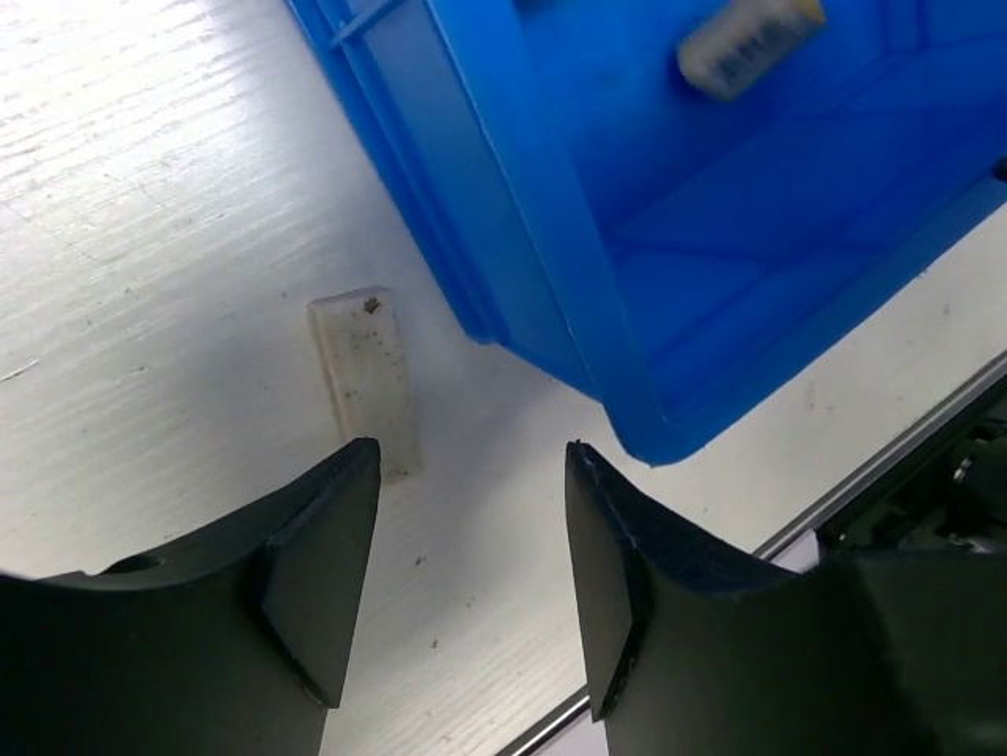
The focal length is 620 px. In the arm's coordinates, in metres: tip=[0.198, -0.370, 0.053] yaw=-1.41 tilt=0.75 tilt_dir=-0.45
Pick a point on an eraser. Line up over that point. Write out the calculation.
Eraser: pixel (365, 378)
Spot straight below the gripper: (425, 418)
Error right in the picture ≈ -0.016 m
Error up in the picture ≈ 0.014 m
Picture right, in the arm's axes = (cos(yaw), sin(yaw)) = (cos(-1.41), sin(-1.41)) = (0.160, -0.987)
Picture up, in the arm's axes = (-sin(yaw), cos(yaw)) = (0.987, 0.160)
Move = error right × picture right + error up × picture up = -0.016 × (0.160, -0.987) + 0.014 × (0.987, 0.160) = (0.011, 0.018) m
New position = tip + move = (0.198, -0.370) + (0.011, 0.018) = (0.209, -0.352) m
Distance to move = √(0.011² + 0.018²) = 0.021 m
Lined up before the move (within 0.02 m)? 0.021 ≥ 0.02, so no
